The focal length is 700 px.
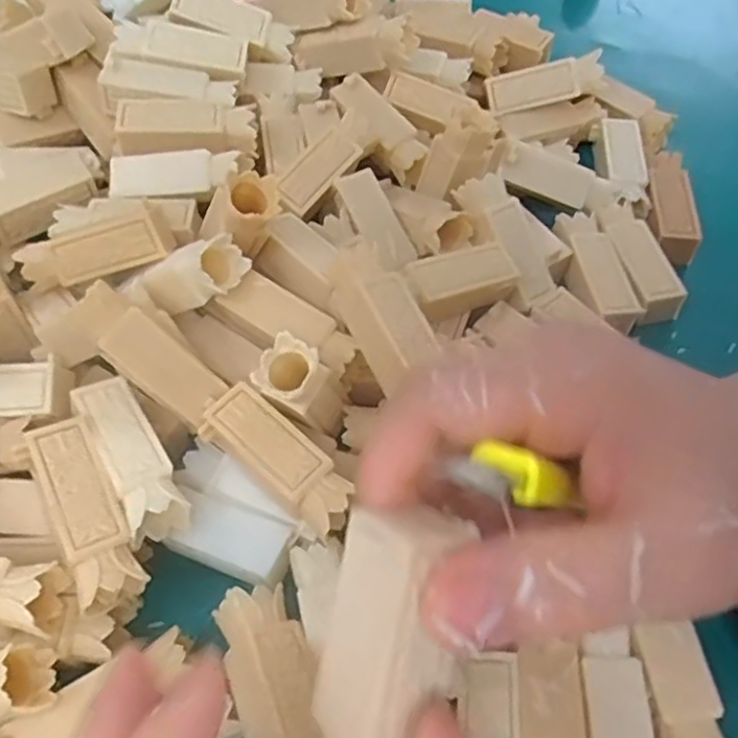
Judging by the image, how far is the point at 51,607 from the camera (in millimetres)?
235

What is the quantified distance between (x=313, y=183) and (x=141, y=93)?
91 mm

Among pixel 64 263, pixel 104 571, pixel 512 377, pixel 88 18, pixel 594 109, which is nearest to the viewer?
pixel 512 377

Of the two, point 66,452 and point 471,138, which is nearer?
point 66,452

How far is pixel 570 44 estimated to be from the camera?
0.445 metres

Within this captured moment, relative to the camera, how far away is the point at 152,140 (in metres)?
0.313

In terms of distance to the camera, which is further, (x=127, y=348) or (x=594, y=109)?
(x=594, y=109)

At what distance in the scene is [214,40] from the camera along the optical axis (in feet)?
1.091

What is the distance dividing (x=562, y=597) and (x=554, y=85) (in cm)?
30.1

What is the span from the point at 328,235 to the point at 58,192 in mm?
123

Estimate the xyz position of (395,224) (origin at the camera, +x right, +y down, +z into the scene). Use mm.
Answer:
(12, -66, 315)

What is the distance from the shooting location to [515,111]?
0.363m

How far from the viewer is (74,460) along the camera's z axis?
0.781 ft

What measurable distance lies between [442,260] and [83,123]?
194mm

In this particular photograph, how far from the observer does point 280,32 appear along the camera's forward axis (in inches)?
13.74

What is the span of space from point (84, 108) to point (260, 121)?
0.274ft

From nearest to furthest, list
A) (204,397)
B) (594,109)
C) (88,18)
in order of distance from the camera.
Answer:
(204,397), (88,18), (594,109)

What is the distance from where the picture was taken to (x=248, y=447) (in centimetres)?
24.6

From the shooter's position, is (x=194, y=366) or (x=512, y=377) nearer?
(x=512, y=377)

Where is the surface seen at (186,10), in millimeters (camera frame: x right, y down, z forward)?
(-88, -173, 335)

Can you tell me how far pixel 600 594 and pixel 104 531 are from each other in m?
0.162

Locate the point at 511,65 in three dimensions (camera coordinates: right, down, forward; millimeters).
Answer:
(79, -168, 379)

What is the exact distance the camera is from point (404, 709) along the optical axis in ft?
0.459
